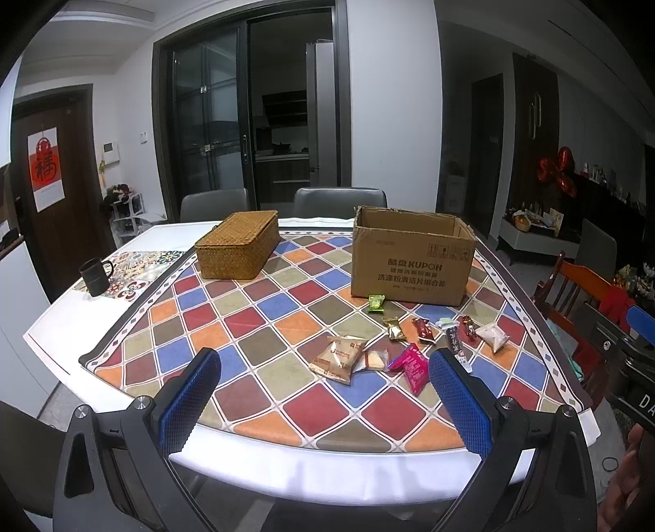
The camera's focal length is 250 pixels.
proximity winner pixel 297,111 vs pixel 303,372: Pixel 303,372.
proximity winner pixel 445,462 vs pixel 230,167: Pixel 445,462.
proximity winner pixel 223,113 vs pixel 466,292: Pixel 466,292.
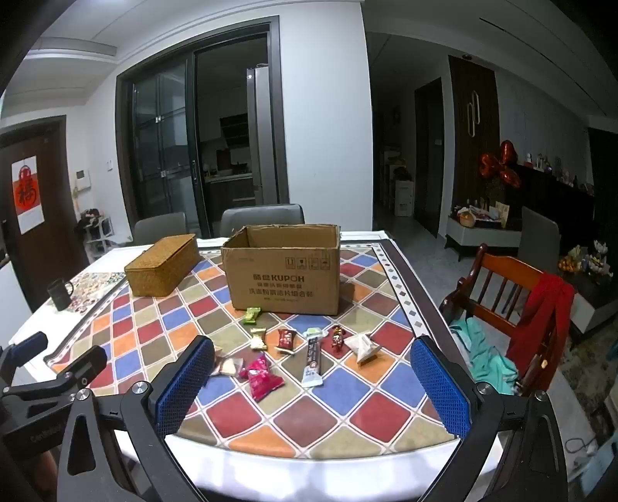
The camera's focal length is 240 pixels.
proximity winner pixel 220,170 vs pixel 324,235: Pixel 324,235.
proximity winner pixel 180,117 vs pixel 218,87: Pixel 180,117.
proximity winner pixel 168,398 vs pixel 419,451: Pixel 168,398.
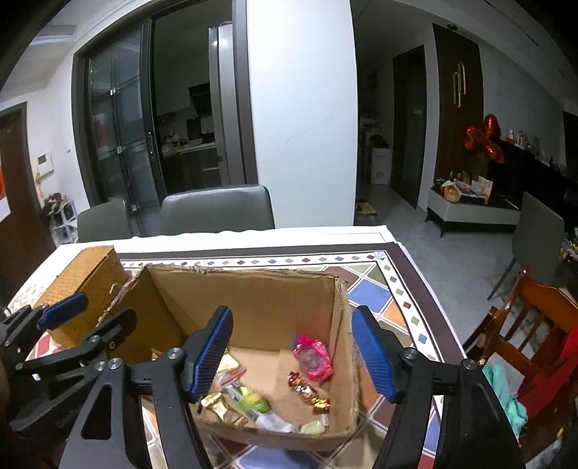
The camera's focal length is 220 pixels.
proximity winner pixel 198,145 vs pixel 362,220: Pixel 362,220.
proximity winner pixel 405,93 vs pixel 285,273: Pixel 285,273.
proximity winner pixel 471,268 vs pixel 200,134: Pixel 471,268.
